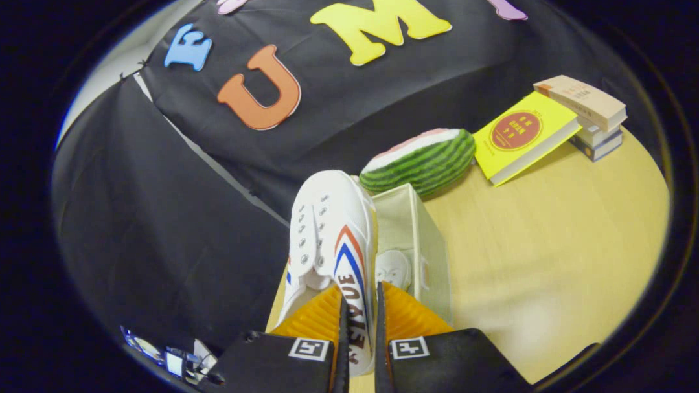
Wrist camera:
### For the spot at 458,335 and the spot at 493,116, which is farther from the camera?
the spot at 493,116

### For the spot at 263,304 and the spot at 321,90, which is farther from the camera?
the spot at 263,304

### For the spot at 271,284 and the spot at 317,314, which is farther from the camera?
the spot at 271,284

### The spot at 381,79 is less than 33 cm from camera, true? True or false?
false

### What's the 3D distance the spot at 321,90 to the spot at 317,314?
roughly 68.6 cm

### I'm wondering how far the spot at 458,335 is from the spot at 271,284.
roughly 97.4 cm

### Determine the distance from the spot at 381,79 to the spot at 263,304.
roughly 111.8 cm

